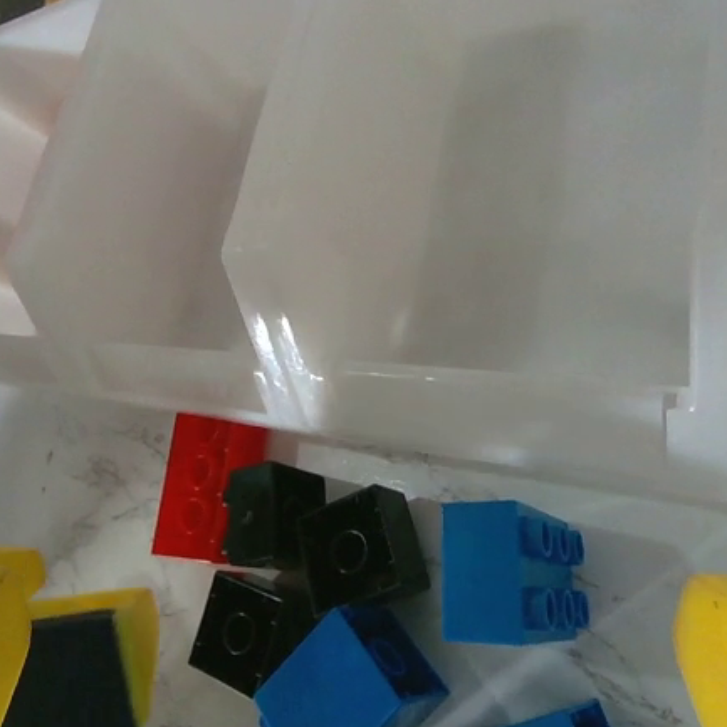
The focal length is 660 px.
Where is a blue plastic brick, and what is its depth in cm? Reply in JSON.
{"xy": [509, 556], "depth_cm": 15.1}
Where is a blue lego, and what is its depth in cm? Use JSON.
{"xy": [573, 719], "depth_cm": 15.2}
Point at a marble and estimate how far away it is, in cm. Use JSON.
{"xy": [54, 472], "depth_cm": 32.7}
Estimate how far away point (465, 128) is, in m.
0.254
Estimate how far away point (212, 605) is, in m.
0.222
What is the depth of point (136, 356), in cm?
24.8
